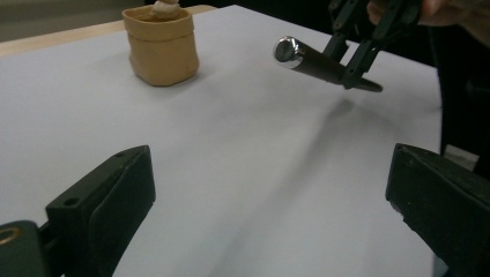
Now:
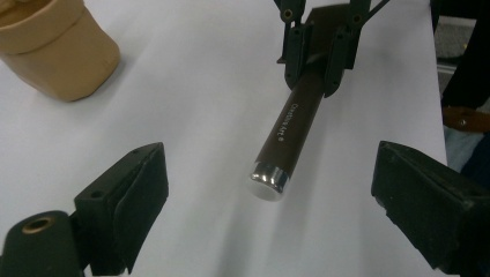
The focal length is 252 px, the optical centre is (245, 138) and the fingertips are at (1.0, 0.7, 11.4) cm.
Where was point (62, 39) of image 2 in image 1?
[173, 42]
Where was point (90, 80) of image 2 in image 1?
[173, 75]
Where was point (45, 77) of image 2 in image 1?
[149, 61]
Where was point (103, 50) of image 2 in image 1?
[190, 61]
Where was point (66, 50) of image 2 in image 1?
[171, 49]
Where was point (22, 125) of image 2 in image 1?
[114, 89]
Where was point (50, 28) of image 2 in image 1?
[170, 32]
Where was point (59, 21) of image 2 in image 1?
[177, 31]
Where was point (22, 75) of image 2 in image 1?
[134, 56]
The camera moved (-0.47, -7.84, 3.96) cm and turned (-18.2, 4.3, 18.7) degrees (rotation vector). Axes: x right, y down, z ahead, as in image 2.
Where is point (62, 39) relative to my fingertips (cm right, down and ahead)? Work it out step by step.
Same point in image 1: (173, 42)
Lens distortion: small
Corrected for the turn = (173, 42) rotated by (18.2, -4.3, -18.7) degrees = (89, -29)
Shift in y = -29 − 39 = -68 px
Pixels from centre = -29 − 138 = -167 px
Depth = (focal length × move down − pixels from centre × move ahead) ÷ shift = (252 × (-7.84) − (-167) × 3.96) ÷ (-68) = (-1975.68 − (-661.32)) ÷ (-68) = -1314.36 ÷ (-68) = 19.3 cm
Right of the camera ≈ -14.1 cm
Down from the camera ≈ -7.8 cm
Offset = (right, down, depth) − fingertips = (-14.1, -7.8, 19.3) − (1.0, 0.7, 11.4) = (-15.1, -8.5, 7.9) cm
Would closing now pinch that exact spot? no
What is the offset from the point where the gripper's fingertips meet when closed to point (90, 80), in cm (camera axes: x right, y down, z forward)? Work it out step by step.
Same point in image 1: (173, 75)
Lens distortion: small
Corrected for the turn = (173, 75) rotated by (18.2, -4.3, -18.7) degrees = (108, 14)
Shift in y = 14 − 80 = -66 px
Pixels from centre = 14 − 138 = -124 px
Depth = (focal length × move down − pixels from centre × move ahead) ÷ shift = (252 × (-7.84) − (-124) × 3.96) ÷ (-66) = (-1975.68 − (-491.04)) ÷ (-66) = -1484.64 ÷ (-66) = 22.5 cm
Right of the camera ≈ -14.0 cm
Down from the camera ≈ -5.3 cm
Offset = (right, down, depth) − fingertips = (-14.0, -5.3, 22.5) − (1.0, 0.7, 11.4) = (-15.0, -6.0, 11.1) cm
Would closing now pinch that exact spot? no
